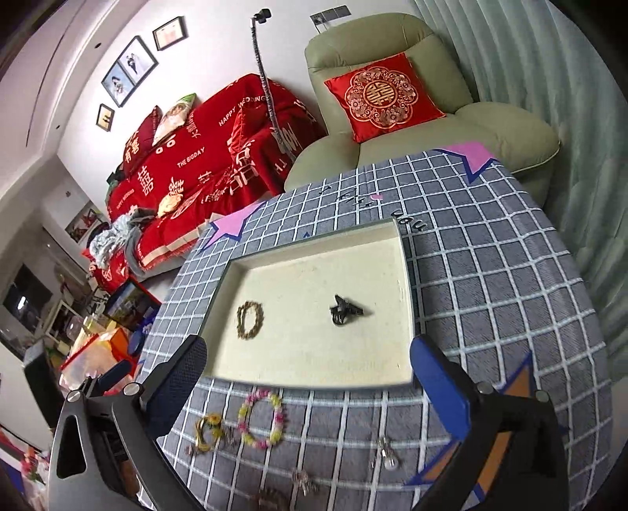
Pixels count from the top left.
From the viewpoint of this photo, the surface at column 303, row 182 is 71.7 cm away.
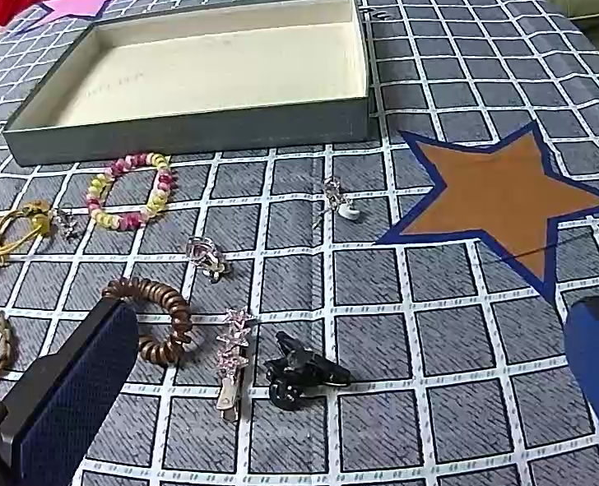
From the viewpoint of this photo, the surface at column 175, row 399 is 23.1 cm away.
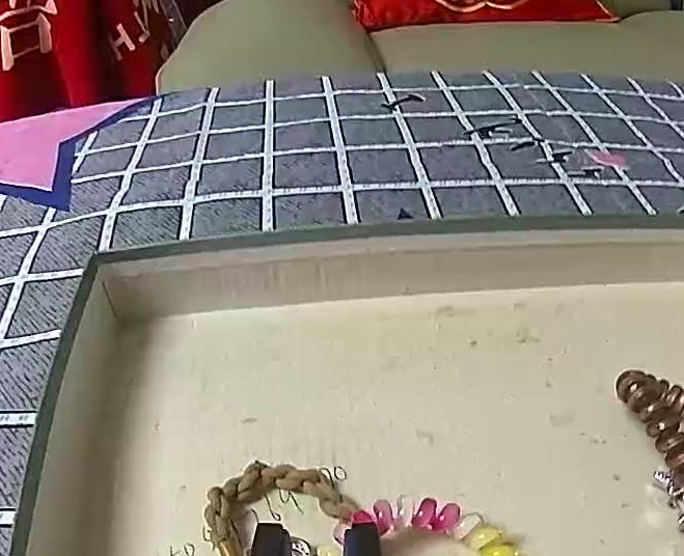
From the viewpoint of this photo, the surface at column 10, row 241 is 30.4 cm away.
